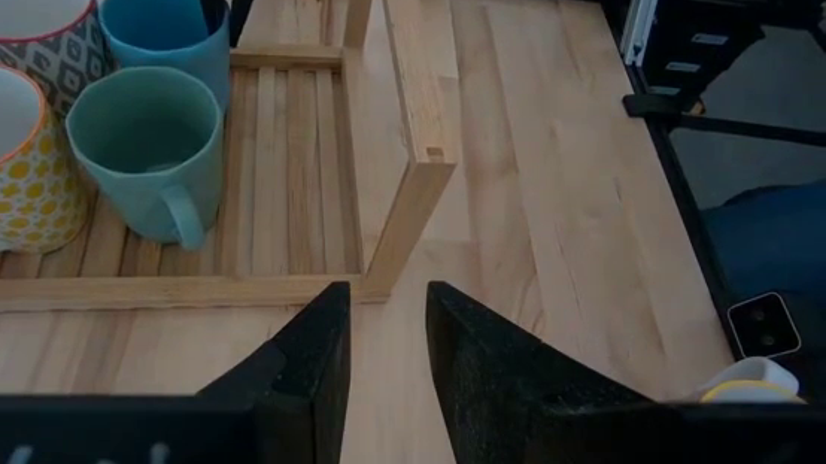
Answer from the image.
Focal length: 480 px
Input: Laying a cloth over one half of the frame, right or left, which half leaves the handle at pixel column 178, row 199 covered?
Output: left
Input: If a marble started at the handle and rolled straight toward the right edge of the photo, would it cross the photo's centre line?
Output: yes
Input: Suppose a hand presses on the camera-view left side of the grey-patterned white mug and shoves it sideways; will the grey-patterned white mug go toward the gripper or away from the gripper?
Output: toward the gripper
